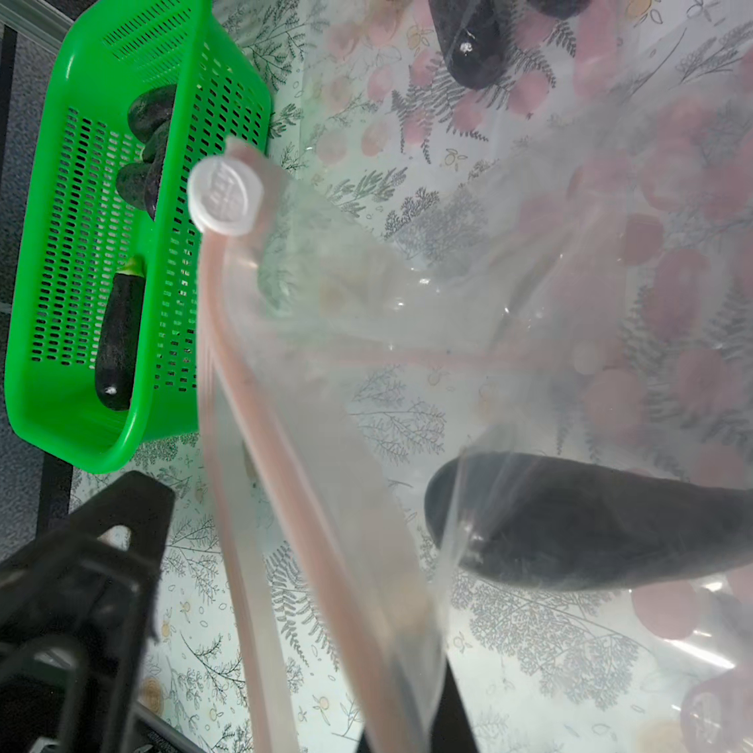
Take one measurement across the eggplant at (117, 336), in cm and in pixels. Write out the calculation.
Actual size ≈ 15.0 cm
Endpoints: (110, 408), (126, 264)
Apparent size = √((126 - 110)² + (408 - 264)²) = 145 px
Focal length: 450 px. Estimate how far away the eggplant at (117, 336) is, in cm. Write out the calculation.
Depth = focal length · actual size / apparent size = 450 · 15.0 / 145 = 46.6 cm
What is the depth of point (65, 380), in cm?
46.7
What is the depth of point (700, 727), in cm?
20.5
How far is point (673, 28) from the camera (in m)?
0.238
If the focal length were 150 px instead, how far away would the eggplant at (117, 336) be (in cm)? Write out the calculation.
Depth = focal length · actual size / apparent size = 150 · 15.0 / 145 = 15.5 cm
